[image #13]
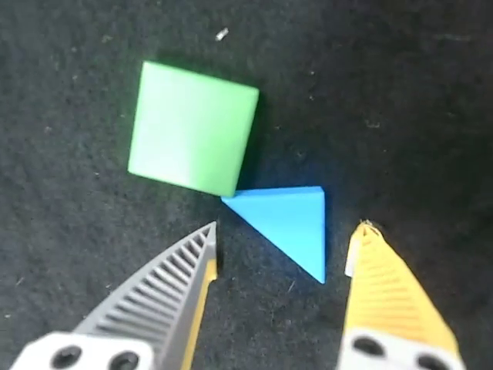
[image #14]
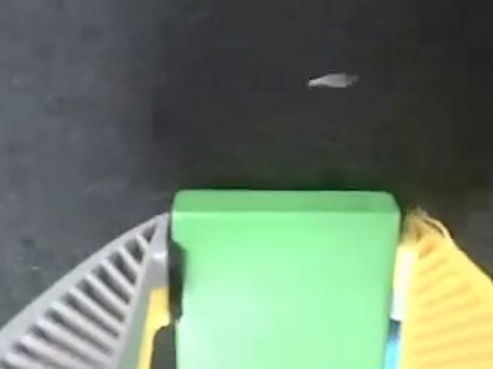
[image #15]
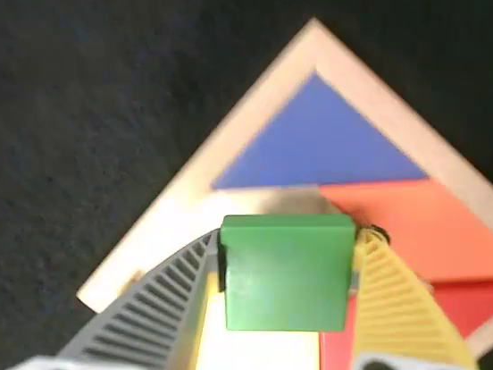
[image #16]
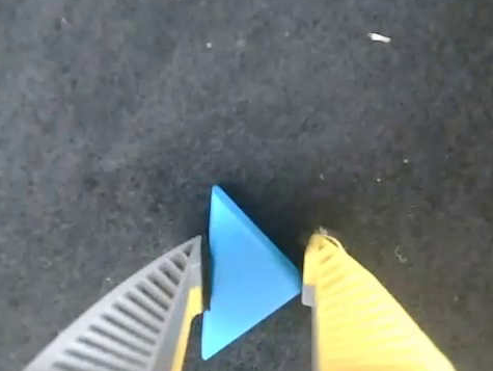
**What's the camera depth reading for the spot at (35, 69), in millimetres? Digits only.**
96

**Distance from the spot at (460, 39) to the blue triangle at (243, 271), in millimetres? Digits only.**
69

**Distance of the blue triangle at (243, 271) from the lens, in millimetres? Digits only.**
110

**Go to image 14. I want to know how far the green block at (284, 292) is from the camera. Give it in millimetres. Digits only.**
116

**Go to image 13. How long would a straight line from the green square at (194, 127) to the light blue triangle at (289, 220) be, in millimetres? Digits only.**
43

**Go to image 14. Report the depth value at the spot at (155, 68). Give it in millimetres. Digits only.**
108

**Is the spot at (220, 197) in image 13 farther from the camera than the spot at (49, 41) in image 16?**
Yes

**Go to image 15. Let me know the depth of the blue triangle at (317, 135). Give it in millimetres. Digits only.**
120

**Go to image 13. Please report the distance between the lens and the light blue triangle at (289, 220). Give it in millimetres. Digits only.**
115

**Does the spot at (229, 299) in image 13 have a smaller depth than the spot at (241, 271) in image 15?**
No

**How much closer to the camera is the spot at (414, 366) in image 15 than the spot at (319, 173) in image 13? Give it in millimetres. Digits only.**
45

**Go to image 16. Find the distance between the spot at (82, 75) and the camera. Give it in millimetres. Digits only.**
97

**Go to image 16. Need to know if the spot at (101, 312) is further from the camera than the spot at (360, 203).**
No

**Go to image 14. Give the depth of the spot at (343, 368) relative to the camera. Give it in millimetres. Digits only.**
123

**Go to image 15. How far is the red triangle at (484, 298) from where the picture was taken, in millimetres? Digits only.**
136

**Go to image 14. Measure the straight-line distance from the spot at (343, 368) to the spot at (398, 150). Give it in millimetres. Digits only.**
39

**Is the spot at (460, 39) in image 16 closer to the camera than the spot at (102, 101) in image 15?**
Yes

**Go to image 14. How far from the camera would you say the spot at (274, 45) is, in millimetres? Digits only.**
108

